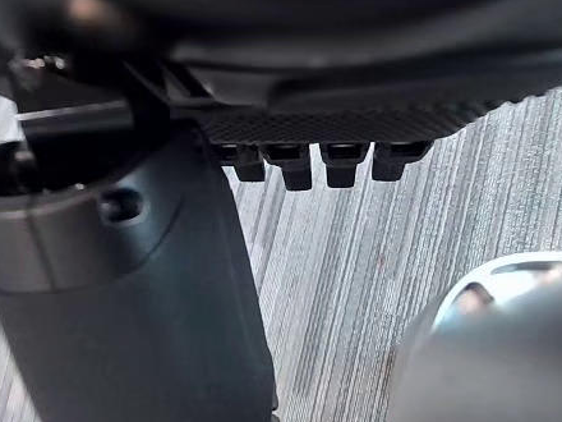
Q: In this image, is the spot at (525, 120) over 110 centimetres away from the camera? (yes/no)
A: No
